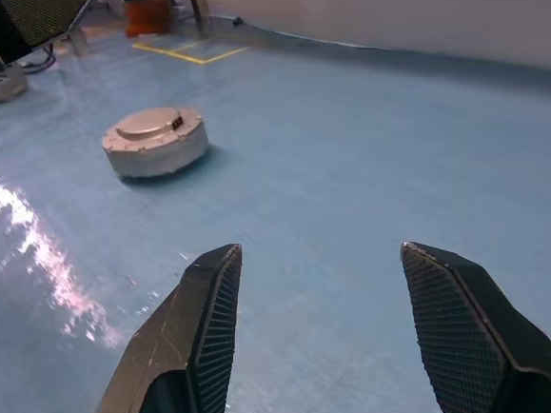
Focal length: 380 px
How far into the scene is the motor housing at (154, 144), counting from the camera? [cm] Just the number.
37.1
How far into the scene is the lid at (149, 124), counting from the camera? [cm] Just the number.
38.7
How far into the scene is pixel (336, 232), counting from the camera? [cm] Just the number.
29.8
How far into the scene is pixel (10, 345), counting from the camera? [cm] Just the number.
24.5
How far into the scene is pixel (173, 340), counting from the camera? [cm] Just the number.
6.4
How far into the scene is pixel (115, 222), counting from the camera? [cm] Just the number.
34.6
